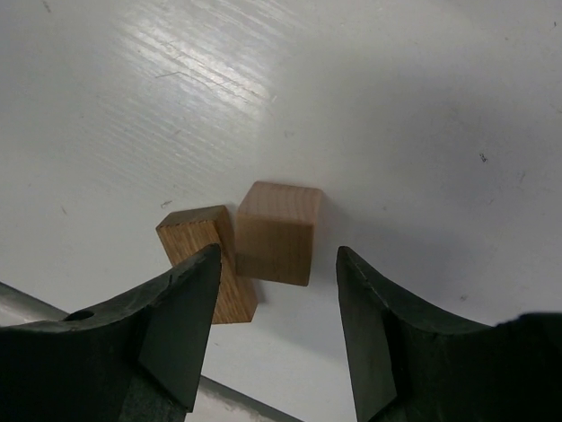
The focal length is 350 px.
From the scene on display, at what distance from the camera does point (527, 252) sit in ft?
0.477

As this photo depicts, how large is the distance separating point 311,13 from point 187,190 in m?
0.090

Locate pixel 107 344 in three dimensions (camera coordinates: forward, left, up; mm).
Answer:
(63, 31, -24)

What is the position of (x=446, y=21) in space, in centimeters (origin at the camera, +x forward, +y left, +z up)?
(11.3, -5.4, 6.2)

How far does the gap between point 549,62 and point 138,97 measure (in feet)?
0.495

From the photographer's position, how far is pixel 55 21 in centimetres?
13.8

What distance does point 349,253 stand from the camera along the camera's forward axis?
0.435 feet

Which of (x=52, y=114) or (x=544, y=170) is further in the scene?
(x=52, y=114)

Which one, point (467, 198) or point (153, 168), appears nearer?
point (467, 198)

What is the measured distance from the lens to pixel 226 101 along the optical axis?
0.140 meters

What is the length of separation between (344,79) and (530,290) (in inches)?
4.89

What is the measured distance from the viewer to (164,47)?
0.134 metres

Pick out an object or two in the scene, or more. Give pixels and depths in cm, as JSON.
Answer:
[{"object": "tan cube", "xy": [276, 232], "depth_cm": 13.0}, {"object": "oak brick", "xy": [187, 238], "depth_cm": 15.8}]

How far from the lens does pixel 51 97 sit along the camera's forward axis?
153 millimetres

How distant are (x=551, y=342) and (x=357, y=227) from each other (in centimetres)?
12.4

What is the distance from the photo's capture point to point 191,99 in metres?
0.142

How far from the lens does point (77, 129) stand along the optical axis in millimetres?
158

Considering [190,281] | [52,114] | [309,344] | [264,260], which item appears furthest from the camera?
[309,344]
